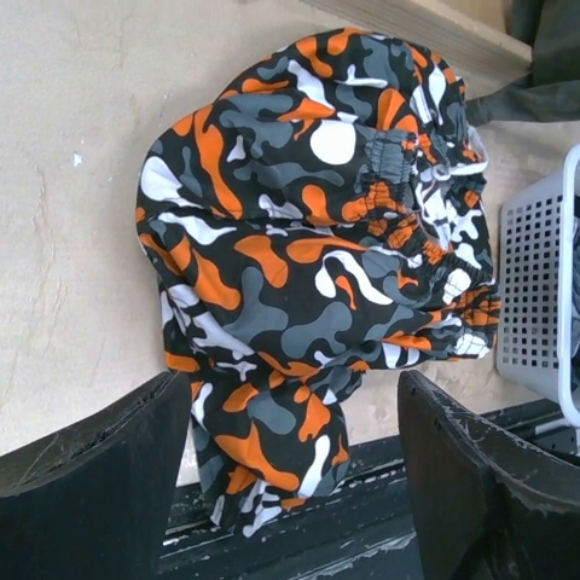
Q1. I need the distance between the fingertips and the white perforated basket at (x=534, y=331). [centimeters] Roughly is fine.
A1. 41 cm

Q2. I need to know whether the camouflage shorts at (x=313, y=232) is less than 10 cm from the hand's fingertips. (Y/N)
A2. N

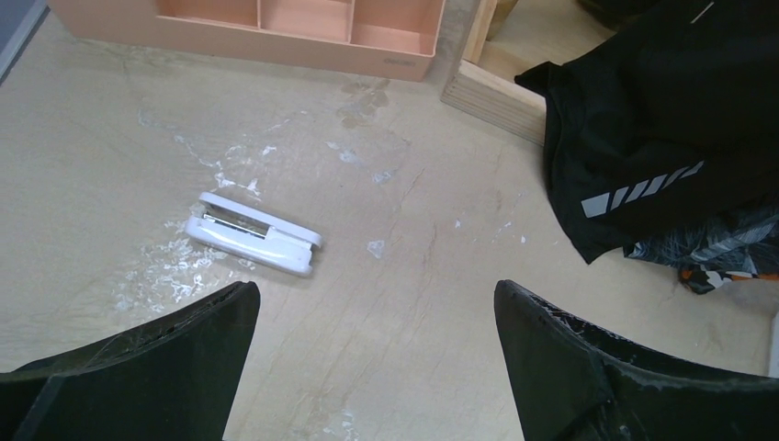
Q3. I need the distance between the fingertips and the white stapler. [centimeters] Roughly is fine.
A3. 21 cm

